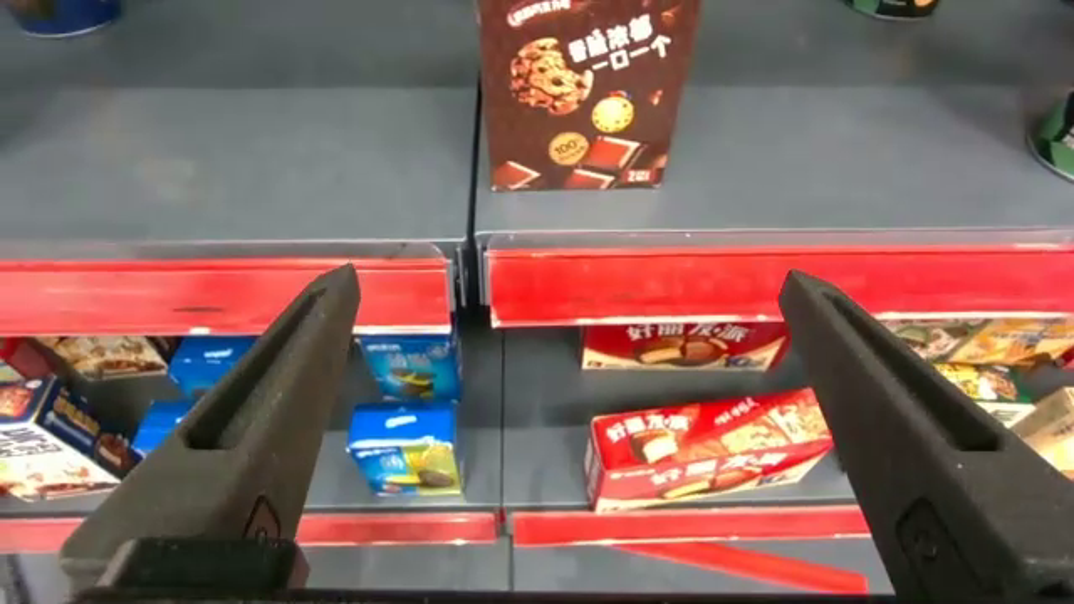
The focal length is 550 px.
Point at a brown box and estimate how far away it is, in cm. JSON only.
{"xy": [583, 57], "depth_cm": 24.4}
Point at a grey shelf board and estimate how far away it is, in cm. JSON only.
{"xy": [557, 395], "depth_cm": 69.7}
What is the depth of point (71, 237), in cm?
27.0
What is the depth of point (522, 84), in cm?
25.1
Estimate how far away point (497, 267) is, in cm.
27.8
